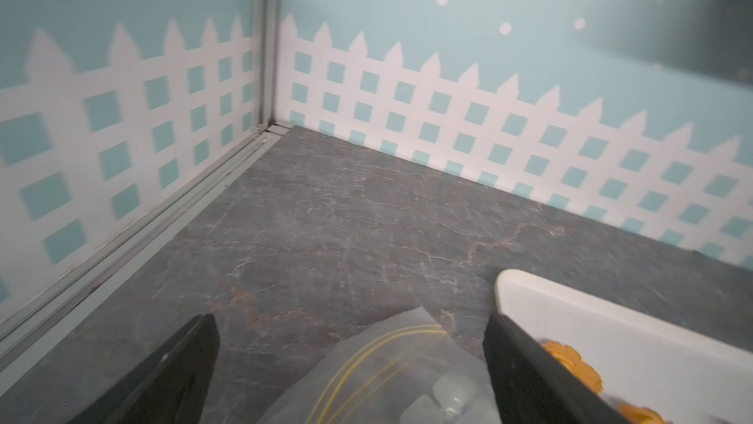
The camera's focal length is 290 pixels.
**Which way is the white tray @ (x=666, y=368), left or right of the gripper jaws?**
right

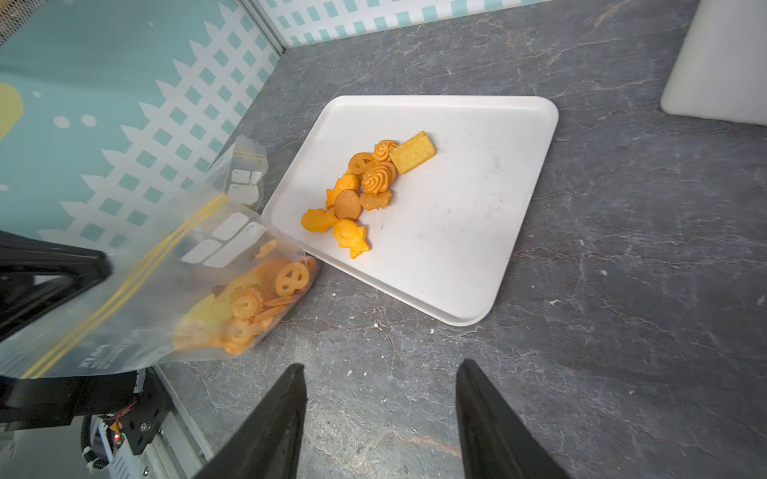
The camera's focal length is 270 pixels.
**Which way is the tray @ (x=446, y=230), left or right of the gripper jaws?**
right

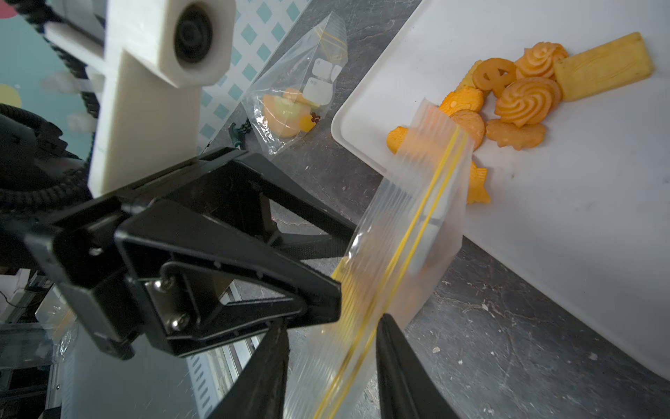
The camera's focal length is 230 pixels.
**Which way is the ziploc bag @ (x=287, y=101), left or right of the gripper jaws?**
left

